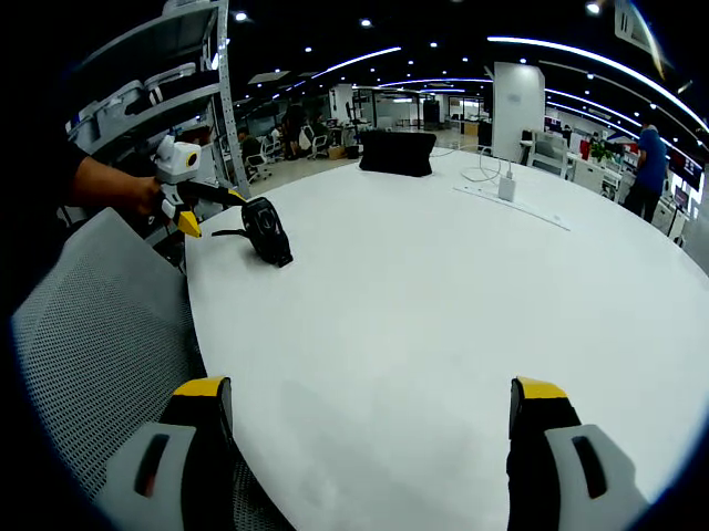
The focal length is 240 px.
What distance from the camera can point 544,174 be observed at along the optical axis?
0.700 metres

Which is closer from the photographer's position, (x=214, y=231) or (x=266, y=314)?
(x=266, y=314)

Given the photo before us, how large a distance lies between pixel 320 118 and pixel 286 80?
1.893 metres

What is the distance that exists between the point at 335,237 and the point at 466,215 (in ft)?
0.798

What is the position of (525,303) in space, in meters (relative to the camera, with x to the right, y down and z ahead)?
(0.181, 0.036, 0.217)

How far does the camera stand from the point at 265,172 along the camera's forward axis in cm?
413.5

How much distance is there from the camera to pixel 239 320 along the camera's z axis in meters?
0.240

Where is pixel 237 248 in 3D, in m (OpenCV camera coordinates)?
(-0.227, -0.043, 0.380)

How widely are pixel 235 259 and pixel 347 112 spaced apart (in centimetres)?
620.1

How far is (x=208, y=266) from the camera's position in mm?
344

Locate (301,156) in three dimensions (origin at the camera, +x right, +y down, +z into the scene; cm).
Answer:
(-140.7, -262.6, 476.3)

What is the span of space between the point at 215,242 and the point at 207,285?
0.159 m

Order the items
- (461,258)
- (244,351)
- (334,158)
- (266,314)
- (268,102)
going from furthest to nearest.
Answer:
1. (268,102)
2. (334,158)
3. (461,258)
4. (266,314)
5. (244,351)

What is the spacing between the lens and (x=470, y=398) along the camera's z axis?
150 millimetres

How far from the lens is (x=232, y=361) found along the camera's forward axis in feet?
0.642

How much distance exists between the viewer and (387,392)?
0.546ft

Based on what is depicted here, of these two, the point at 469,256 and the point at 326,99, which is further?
the point at 326,99

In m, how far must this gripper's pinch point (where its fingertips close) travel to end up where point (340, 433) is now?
0.062

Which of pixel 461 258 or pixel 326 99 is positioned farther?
pixel 326 99

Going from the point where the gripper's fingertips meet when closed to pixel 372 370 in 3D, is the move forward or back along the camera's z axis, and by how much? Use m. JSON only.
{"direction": "forward", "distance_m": 0.058}

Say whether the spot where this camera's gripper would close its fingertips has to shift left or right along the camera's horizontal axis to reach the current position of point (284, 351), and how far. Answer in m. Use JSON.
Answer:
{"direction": "left", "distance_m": 0.079}

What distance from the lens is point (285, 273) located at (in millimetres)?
303

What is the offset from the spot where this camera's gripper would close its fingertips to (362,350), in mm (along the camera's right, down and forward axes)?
(-5, 8, 75)

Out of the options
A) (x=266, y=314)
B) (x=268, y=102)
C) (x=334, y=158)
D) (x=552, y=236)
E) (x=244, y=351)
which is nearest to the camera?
(x=244, y=351)

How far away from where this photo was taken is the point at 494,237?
331 millimetres

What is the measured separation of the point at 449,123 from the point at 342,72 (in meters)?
3.320

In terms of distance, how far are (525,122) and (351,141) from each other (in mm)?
4026
